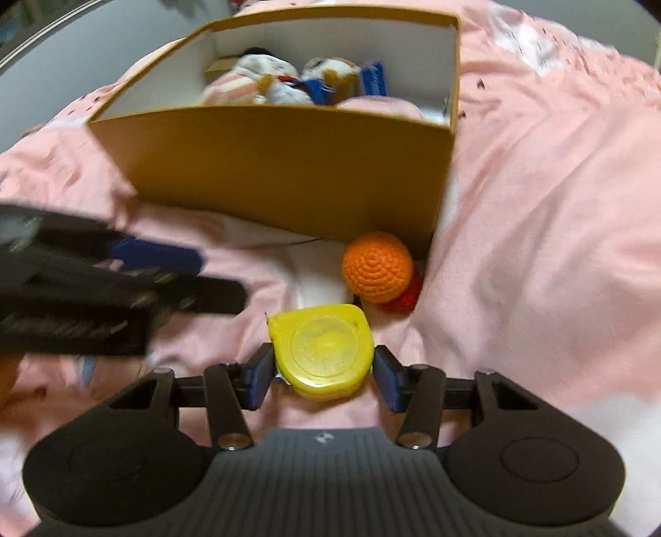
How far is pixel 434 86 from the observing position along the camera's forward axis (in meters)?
0.273

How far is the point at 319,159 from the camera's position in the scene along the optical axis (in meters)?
0.157

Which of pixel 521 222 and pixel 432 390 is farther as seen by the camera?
pixel 521 222

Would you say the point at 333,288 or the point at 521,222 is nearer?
the point at 521,222

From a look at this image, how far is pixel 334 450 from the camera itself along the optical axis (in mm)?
52

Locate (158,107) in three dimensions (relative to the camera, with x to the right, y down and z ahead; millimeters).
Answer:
(-180, -186, 260)

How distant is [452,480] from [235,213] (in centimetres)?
23.8

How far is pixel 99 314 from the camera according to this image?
0.062 metres

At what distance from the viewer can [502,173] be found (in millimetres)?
166

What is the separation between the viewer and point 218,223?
243mm

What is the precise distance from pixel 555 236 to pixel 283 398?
0.164 meters

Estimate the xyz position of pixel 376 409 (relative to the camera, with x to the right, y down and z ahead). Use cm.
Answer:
(2.7, 6.8, 15.2)

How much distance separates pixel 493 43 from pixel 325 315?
482 mm

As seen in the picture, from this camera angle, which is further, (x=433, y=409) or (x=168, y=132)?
(x=168, y=132)

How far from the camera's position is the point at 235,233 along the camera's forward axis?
238 mm

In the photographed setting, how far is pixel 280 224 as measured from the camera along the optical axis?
23.4 centimetres

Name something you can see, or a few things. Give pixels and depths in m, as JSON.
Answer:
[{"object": "orange box", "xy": [289, 165], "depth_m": 0.170}, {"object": "yellow tape measure", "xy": [324, 349], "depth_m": 0.137}, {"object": "orange crocheted ball", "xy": [378, 267], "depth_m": 0.173}, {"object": "pink bedspread", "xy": [537, 207], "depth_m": 0.137}]

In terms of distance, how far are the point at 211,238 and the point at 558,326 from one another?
0.236 meters
